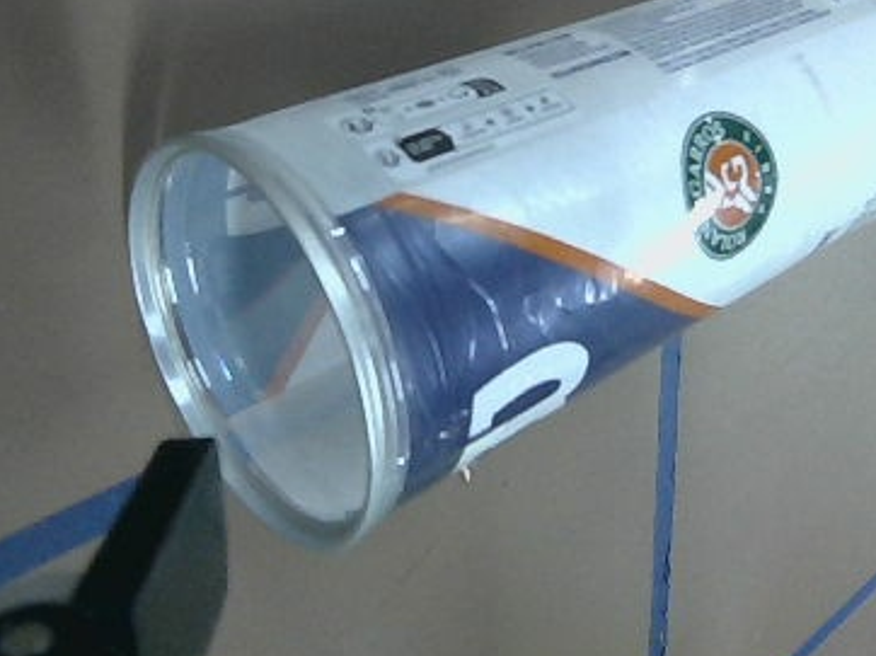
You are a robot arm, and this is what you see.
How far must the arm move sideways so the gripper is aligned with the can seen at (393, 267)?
2.5 centimetres left.
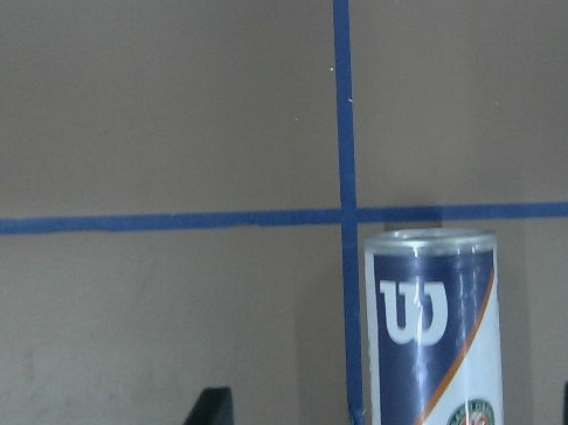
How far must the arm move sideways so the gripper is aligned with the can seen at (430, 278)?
2.4 centimetres right.
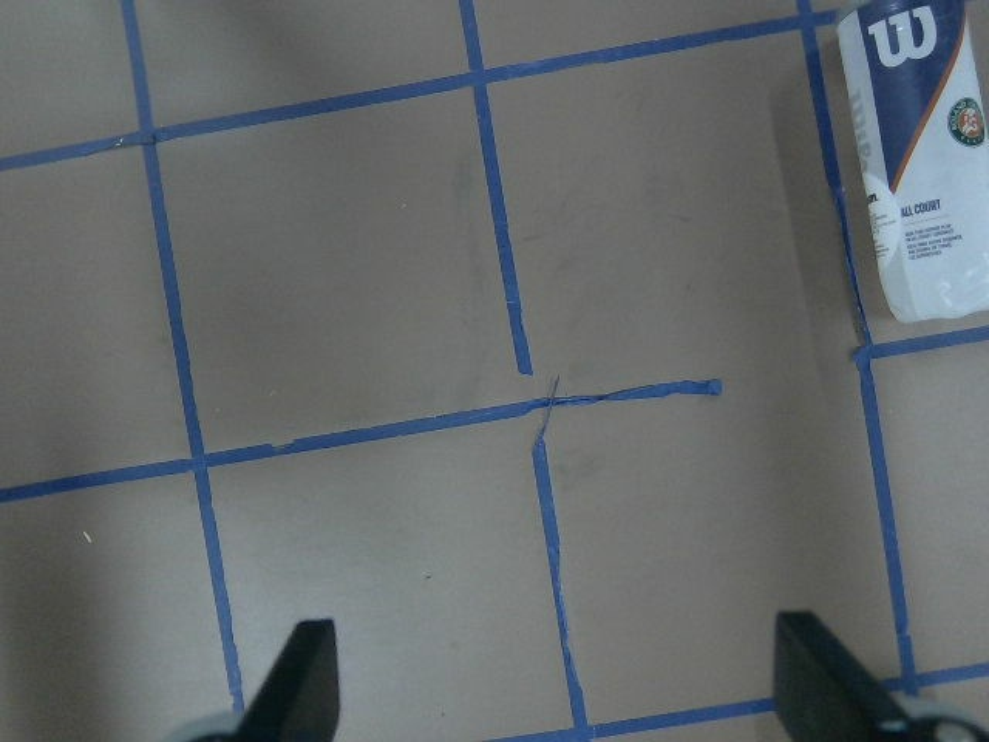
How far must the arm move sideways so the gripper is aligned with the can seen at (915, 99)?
24.2 centimetres right.
